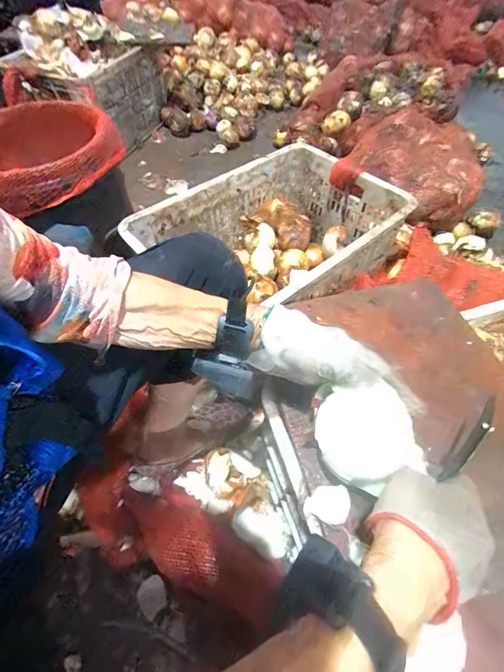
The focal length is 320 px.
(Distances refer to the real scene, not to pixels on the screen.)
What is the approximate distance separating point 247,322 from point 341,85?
1314mm

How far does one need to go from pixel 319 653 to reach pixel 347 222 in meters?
0.847

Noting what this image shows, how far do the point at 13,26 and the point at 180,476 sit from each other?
5.555 feet

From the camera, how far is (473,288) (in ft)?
2.290

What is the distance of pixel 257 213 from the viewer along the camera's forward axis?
843 millimetres

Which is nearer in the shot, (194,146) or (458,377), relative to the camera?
(458,377)

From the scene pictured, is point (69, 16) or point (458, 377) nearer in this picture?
point (458, 377)

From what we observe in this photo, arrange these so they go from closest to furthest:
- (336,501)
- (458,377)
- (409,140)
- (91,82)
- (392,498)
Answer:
1. (392,498)
2. (336,501)
3. (458,377)
4. (409,140)
5. (91,82)

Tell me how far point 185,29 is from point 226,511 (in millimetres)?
2066

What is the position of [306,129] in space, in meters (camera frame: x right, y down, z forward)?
(0.207, -0.789, 1.221)

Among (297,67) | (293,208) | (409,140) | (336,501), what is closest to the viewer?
(336,501)

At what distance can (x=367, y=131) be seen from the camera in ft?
3.314

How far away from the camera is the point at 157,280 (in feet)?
1.062

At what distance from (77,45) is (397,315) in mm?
1497

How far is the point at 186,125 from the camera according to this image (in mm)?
1385

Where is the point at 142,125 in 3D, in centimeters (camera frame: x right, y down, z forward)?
(-46.2, -88.6, 134.7)

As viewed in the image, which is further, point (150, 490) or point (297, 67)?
point (297, 67)

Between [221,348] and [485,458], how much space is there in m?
0.307

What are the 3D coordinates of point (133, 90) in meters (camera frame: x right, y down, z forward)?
(-0.469, -0.971, 1.266)

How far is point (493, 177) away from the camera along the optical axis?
49.68 inches

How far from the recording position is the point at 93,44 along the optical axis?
122.5 cm

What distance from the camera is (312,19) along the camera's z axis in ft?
6.566

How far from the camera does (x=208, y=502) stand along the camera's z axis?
576 millimetres
